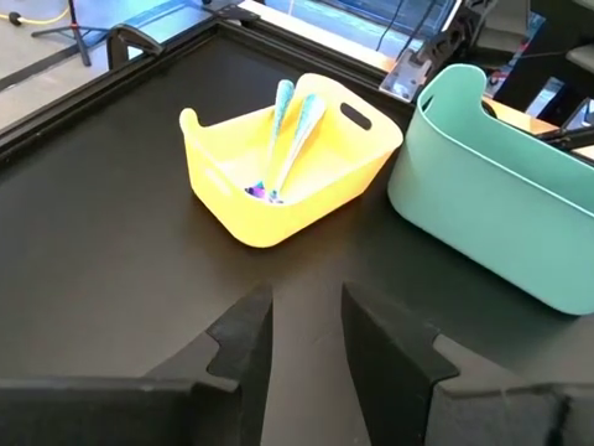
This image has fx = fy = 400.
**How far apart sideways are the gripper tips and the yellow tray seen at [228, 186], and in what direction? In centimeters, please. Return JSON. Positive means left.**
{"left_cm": 4.3}

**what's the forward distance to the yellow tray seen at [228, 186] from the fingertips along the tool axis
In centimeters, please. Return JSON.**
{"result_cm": 21.2}

